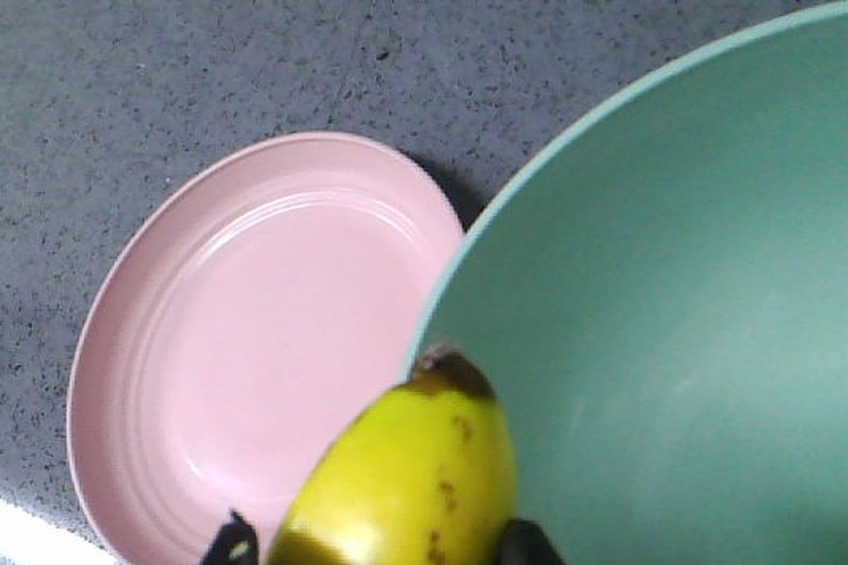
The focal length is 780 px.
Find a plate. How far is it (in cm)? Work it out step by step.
Position in the image: (253, 316)
Opposite edges: (94, 526), (390, 150)
Span in the image = √((390 − 94)² + (526 − 150)²) = 479 px
Physical span ≈ 19.6 cm
Distance from the camera = focal length × physical span / span in the image = 780 × 19.6 / 479 = 31.9 cm
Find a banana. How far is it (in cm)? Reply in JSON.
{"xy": [380, 559], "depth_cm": 10.2}
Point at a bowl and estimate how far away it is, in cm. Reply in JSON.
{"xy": [653, 294], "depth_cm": 22.5}
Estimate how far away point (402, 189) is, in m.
0.306
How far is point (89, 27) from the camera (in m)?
0.495
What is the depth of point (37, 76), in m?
0.505
